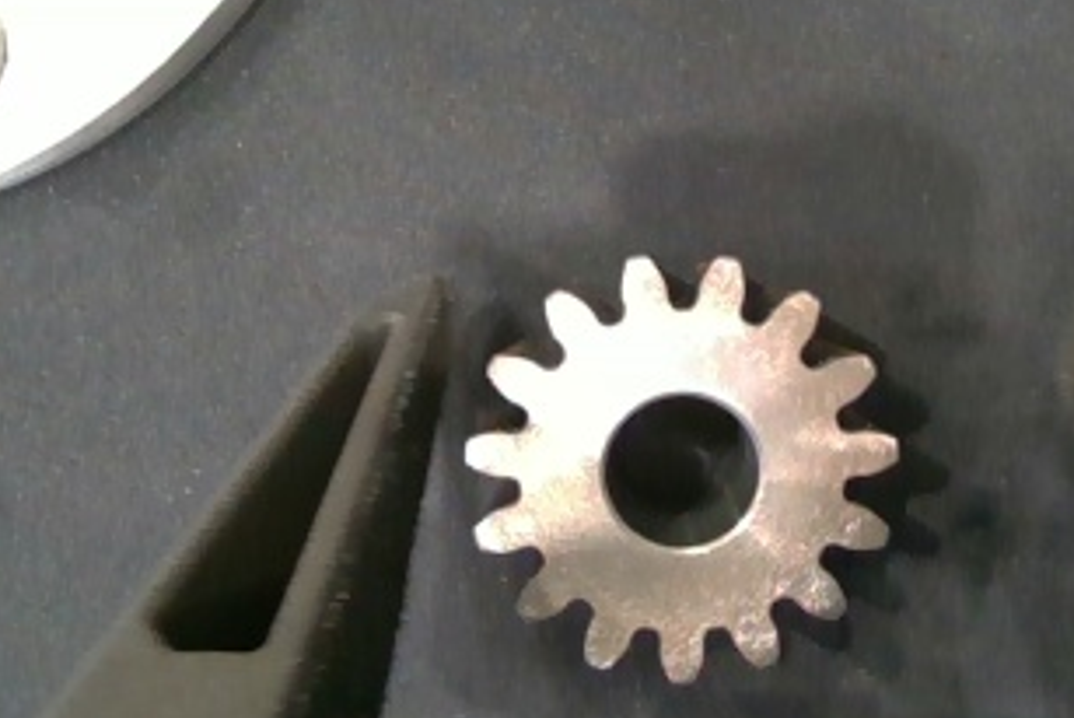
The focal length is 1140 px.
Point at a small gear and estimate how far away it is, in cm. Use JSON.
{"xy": [736, 478], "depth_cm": 12.5}
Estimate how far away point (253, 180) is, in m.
0.133
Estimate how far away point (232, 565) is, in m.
0.087
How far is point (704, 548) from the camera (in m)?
0.113
